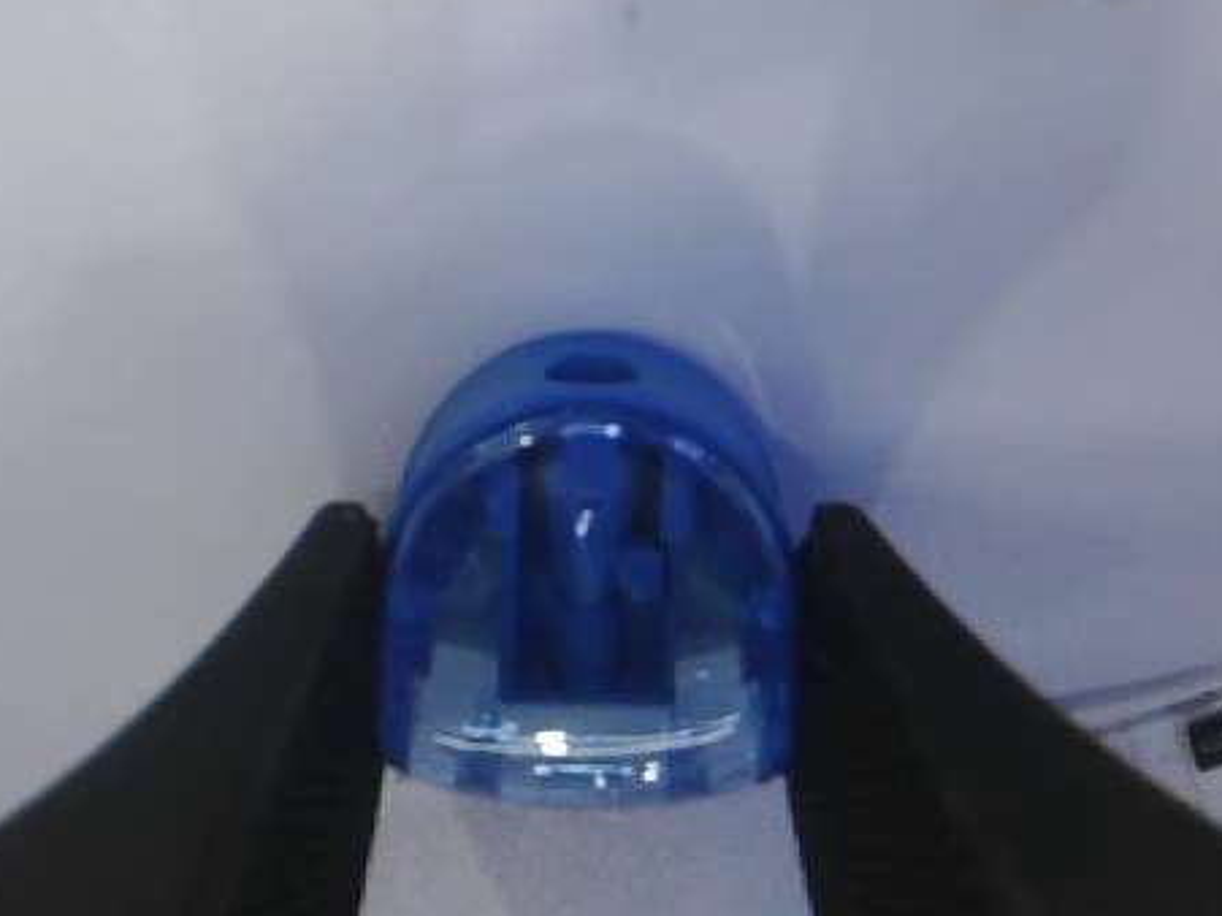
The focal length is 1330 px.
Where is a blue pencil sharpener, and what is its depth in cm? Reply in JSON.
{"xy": [592, 551], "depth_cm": 11.0}
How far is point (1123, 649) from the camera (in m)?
0.128
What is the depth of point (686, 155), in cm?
11.7
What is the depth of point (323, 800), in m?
0.088
